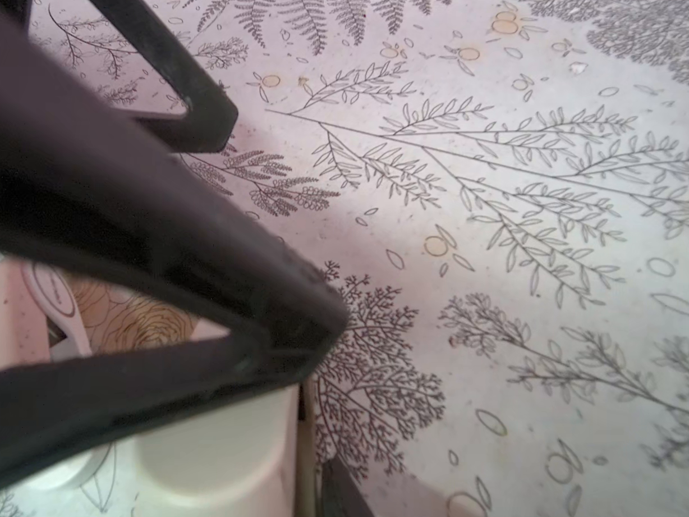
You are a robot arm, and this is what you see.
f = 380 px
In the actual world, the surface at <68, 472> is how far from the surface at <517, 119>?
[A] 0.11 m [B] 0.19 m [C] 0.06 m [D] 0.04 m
B
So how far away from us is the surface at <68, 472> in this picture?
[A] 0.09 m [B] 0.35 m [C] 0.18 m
A
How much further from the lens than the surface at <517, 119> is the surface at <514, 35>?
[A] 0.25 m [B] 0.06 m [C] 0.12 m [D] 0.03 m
D
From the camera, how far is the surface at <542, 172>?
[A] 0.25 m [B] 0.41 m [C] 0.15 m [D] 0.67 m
C
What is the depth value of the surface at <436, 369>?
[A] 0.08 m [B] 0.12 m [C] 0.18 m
B
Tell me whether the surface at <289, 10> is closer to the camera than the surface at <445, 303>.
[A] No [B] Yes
A
